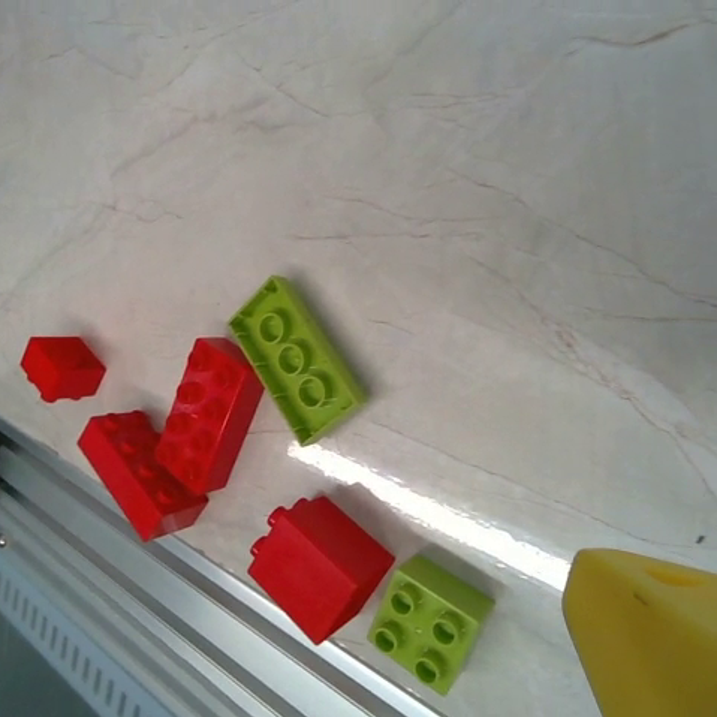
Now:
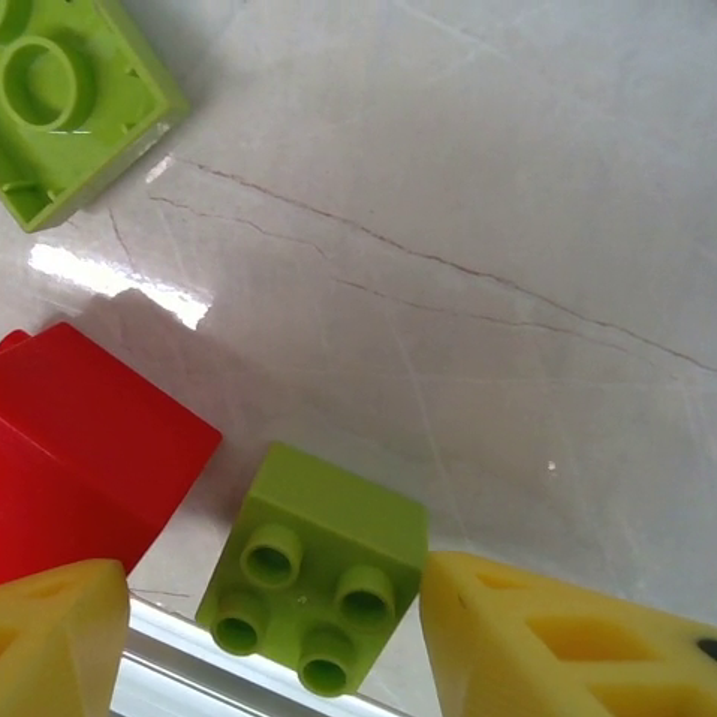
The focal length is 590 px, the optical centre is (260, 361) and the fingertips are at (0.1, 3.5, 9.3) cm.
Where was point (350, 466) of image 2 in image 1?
[447, 570]
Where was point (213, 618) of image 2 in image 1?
[374, 631]
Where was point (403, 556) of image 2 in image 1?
[468, 615]
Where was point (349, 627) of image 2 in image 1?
[440, 649]
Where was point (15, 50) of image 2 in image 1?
[304, 380]
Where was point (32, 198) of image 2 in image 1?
[304, 433]
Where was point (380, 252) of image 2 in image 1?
[451, 462]
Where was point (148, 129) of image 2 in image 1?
[352, 409]
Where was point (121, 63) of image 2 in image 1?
[341, 385]
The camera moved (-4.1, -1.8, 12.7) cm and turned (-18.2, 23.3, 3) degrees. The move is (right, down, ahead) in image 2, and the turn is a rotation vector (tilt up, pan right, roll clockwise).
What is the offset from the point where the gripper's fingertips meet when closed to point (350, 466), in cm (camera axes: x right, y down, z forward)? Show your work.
Match in image 1: (447, 570)
Lens distortion: small
Corrected for the turn = (447, 570) rotated by (18.2, -23.3, -3) degrees = (201, 365)
Shift in x = 201 - 350 = -149 px
Pixels from centre = 201 - 260 = -59 px
Depth = (focal length × move right - pixels from centre × move ahead) / shift = (590 × (-4.1) - (-59) × 12.7) / (-149) = (-2419 - (-749.3)) / (-149) = -1669.7 / (-149) = 11.2 cm
Right of the camera = (x - centre x) × depth / focal length = (350 - 260) × 11.2 / 590 = 1.7 cm
Down from the camera = (y - centre y) × depth / focal length = (466 - 361) × 11.2 / 590 = 2.0 cm
Offset = (right, down, depth) - fingertips = (1.7, 2.0, 11.2) - (0.1, 3.5, 9.3) = (1.6, -1.5, 1.9) cm
Would closing now pinch that exact spot? no
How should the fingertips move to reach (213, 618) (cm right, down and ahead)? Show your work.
Match in image 1: (374, 631)
Lens distortion: small
Corrected for the turn = (374, 631) rotated by (18.2, -23.3, -3) degrees = (138, 426)
Shift in y = 426 - 618 = -192 px
Pixels from centre = 426 - 361 = 65 px
Depth = (focal length × move down - pixels from centre × move ahead) / shift = (590 × (-1.8) - 65 × 12.7) / (-192) = (-1062 - 825.5) / (-192) = -1887.5 / (-192) = 9.8 cm
Right of the camera = (x - centre x) × depth / focal length = (213 - 260) × 9.8 / 590 = -0.8 cm
Down from the camera = (y - centre y) × depth / focal length = (618 - 361) × 9.8 / 590 = 4.3 cm
Offset = (right, down, depth) - fingertips = (-0.8, 4.3, 9.8) - (0.1, 3.5, 9.3) = (-0.9, 0.8, 0.5) cm
Would closing now pinch that exact spot? yes
